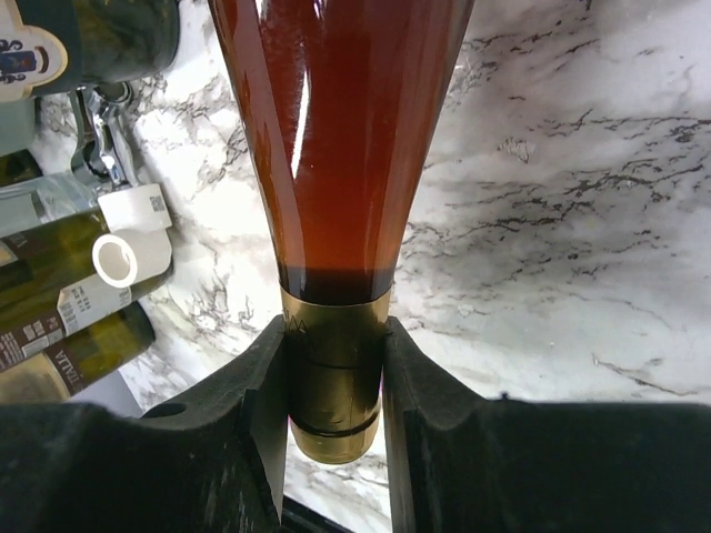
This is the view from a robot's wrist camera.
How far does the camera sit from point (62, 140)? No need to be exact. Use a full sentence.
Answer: Point (62, 140) appears at a camera distance of 14 inches.
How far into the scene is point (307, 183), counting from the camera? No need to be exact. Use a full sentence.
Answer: The distance between the camera and point (307, 183) comes out to 3 inches.
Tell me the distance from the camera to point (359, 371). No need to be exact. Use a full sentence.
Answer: From the lens, point (359, 371) is about 5 inches away.
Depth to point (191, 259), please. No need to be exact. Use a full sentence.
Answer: Point (191, 259) sits 12 inches from the camera.
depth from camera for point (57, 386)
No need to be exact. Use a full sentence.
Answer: Point (57, 386) appears at a camera distance of 14 inches.
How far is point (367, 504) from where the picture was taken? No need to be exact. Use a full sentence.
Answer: In this image, the depth of point (367, 504) is roughly 12 inches.
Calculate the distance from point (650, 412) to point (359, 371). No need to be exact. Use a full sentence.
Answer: In the real scene, point (650, 412) and point (359, 371) are separated by 4 inches, point to point.
